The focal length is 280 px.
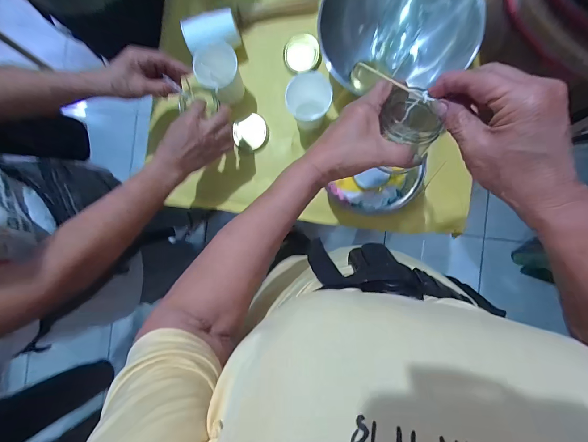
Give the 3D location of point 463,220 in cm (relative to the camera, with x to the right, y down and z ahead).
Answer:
(30.0, 0.0, 48.7)

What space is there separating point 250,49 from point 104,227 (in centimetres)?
41.2

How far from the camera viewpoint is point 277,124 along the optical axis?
0.520m

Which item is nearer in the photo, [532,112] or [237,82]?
[532,112]

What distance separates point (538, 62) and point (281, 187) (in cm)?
40.3

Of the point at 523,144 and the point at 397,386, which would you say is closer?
the point at 397,386

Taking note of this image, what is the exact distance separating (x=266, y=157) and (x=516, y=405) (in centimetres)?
46.8

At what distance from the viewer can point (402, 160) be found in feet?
0.949

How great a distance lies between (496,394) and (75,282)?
0.413 metres

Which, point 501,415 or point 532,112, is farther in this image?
point 532,112

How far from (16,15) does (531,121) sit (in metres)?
1.654

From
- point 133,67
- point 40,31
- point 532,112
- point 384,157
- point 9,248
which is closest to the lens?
point 532,112

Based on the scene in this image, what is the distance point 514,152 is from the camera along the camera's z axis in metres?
0.200

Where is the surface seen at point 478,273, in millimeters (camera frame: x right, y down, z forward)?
(730, 207, 1088)

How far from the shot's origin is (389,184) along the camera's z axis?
1.603ft

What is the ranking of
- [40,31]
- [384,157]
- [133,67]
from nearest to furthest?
[384,157] < [133,67] < [40,31]

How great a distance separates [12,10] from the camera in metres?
1.027

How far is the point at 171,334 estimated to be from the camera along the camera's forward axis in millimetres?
232

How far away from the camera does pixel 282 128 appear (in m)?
0.519

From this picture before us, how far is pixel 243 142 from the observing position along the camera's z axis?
0.521 metres

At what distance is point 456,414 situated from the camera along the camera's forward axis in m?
0.141

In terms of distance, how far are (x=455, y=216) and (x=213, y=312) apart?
434 millimetres

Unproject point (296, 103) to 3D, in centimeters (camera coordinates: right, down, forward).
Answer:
(0.3, -18.7, 43.9)
